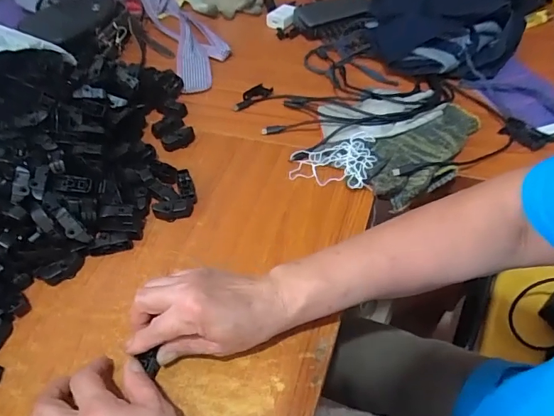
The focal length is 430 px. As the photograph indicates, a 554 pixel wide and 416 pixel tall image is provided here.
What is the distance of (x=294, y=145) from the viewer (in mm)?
575

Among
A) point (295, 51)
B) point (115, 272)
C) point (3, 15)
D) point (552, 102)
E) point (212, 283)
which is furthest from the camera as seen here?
point (3, 15)

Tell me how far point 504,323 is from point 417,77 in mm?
407

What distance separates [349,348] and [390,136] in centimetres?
26.4

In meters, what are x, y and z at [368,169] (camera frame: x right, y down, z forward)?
(0.105, -0.043, 0.513)

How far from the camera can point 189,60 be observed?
713mm

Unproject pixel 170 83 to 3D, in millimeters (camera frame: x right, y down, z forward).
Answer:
(-164, -188, 647)

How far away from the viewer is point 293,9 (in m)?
0.799

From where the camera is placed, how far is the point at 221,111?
0.628 meters

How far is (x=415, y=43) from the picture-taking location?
0.667 m

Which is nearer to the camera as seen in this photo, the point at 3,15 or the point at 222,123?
the point at 222,123

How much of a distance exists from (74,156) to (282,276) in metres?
0.296

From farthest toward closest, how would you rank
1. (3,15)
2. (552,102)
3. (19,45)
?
(3,15) → (552,102) → (19,45)

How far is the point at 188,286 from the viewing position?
1.150 ft

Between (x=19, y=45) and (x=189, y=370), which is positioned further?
(x=19, y=45)

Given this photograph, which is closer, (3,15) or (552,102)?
(552,102)

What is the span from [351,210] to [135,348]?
0.283 meters

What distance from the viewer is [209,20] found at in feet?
2.686

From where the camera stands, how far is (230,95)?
65.4 centimetres

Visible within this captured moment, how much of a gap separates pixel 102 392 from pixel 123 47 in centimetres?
62.0

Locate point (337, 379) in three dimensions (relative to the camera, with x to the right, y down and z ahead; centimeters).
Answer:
(6.4, 18.4, 45.2)

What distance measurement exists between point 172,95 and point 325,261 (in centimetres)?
38.8

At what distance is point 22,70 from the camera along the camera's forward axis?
548 millimetres
